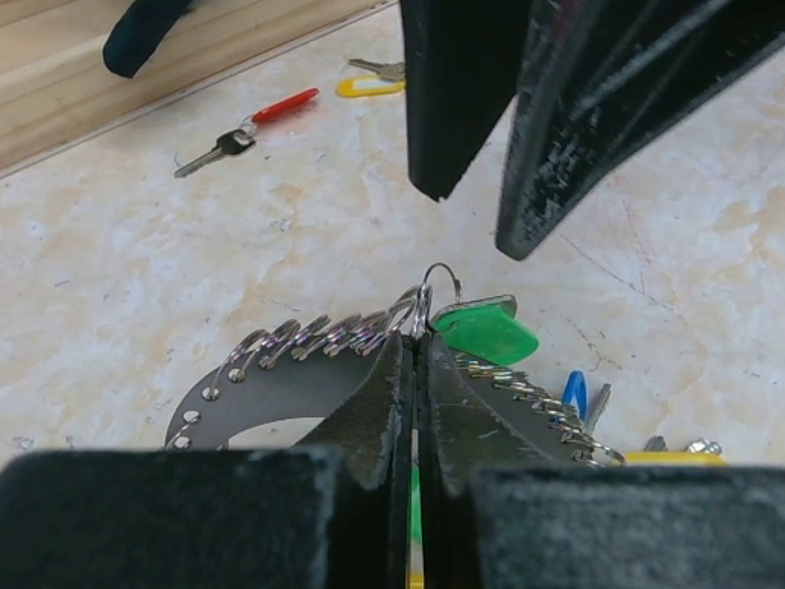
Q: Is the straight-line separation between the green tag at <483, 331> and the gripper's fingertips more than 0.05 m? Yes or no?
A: no
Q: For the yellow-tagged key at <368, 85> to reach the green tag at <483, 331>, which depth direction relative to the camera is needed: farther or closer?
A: closer
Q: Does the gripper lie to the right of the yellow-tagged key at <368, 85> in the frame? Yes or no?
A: yes
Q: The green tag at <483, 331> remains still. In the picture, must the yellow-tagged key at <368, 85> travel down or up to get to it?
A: down
